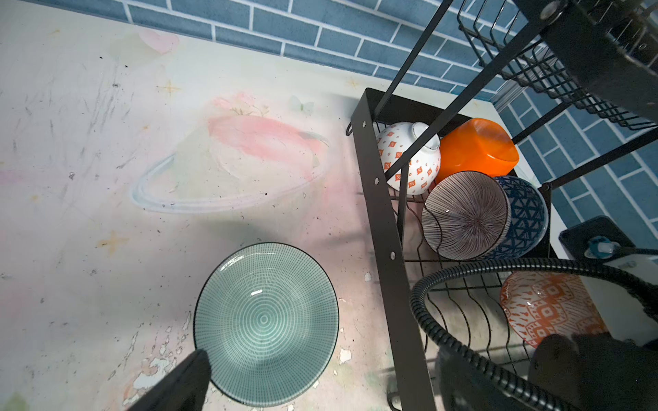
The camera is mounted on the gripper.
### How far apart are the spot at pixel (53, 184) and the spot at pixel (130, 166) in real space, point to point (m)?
about 0.07 m

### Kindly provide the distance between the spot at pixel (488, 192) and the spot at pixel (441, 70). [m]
about 0.43 m

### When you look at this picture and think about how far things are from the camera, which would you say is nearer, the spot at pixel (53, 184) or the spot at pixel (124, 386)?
the spot at pixel (124, 386)

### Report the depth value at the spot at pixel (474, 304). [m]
about 0.35 m

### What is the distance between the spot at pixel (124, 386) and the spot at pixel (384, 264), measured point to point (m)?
about 0.27 m

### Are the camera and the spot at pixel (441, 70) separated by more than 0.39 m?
yes

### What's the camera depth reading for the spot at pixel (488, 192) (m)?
about 0.30 m

